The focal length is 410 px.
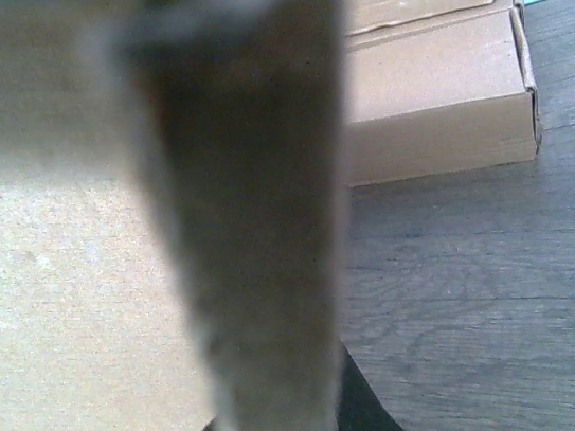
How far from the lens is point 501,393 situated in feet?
0.581

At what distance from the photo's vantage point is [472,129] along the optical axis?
0.793ft

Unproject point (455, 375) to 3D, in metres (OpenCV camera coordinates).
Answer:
(0.078, 0.074, 0.189)

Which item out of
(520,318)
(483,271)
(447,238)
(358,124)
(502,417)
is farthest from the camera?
(358,124)

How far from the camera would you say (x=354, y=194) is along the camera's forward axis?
11.49 inches

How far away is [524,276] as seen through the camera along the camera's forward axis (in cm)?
20.5

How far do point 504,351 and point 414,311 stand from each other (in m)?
0.046

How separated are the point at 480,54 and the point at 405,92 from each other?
0.168ft

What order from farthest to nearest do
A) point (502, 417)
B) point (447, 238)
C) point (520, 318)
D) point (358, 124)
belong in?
1. point (358, 124)
2. point (447, 238)
3. point (520, 318)
4. point (502, 417)

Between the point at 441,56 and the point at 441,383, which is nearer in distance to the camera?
the point at 441,383

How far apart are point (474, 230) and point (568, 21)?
216mm

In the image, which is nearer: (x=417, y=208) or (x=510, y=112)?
(x=510, y=112)

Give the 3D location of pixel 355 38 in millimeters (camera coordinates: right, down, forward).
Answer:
(55, -144, 331)

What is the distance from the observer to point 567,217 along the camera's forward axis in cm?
21.5

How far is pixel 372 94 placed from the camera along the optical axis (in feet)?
0.886

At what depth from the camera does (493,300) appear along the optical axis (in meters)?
0.204

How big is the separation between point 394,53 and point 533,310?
0.634ft

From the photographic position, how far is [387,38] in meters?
0.311

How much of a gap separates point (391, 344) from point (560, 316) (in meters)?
0.079

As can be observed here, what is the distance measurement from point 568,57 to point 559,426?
25.6 centimetres

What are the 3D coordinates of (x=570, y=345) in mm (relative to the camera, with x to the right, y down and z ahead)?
(123, 57, 178)

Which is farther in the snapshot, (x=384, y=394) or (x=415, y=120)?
(x=415, y=120)

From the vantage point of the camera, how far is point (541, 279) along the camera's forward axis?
201 mm
